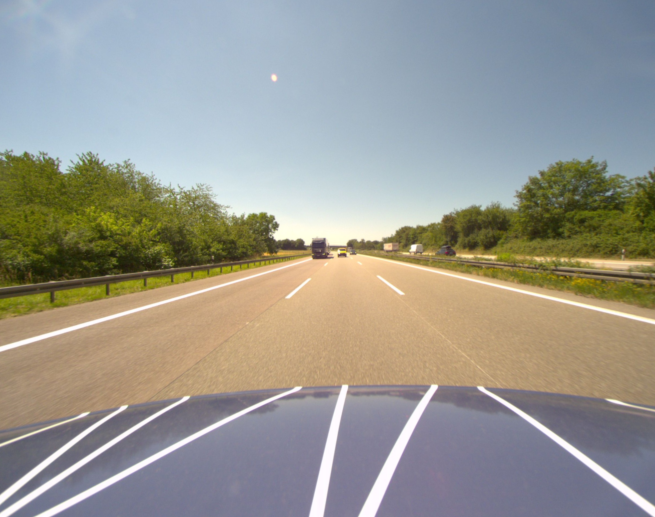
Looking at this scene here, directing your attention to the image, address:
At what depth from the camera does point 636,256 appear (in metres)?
24.3

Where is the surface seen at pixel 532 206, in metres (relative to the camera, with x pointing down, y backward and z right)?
(-8.50, -40.86, 33.73)

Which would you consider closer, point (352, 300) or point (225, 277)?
point (352, 300)

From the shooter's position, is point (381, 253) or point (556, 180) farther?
point (381, 253)

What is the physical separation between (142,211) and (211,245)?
8644mm

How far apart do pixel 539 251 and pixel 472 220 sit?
26.8 m

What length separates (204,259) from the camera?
24.7 meters

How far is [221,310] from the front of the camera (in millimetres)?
8018

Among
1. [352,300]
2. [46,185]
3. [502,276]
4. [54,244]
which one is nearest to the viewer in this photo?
[352,300]

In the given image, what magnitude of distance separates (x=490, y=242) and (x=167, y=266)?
2201 inches

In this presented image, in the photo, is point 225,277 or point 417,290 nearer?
point 417,290

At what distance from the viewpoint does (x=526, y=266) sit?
36.7 ft

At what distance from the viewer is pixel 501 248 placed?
47726 mm

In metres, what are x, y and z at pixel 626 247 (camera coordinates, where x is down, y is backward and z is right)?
(-1.15, -24.92, 30.77)

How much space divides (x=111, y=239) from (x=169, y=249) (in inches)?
173

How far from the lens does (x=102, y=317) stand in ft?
25.3

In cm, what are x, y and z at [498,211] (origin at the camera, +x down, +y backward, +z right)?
(-1002, -5339, 3640)

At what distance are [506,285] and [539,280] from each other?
1.17 metres

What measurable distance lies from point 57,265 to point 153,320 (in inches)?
463

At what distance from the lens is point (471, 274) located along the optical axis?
14395 millimetres

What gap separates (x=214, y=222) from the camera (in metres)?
38.9

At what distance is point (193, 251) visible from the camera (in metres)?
26.1

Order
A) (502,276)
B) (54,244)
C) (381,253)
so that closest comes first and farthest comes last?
(502,276)
(54,244)
(381,253)
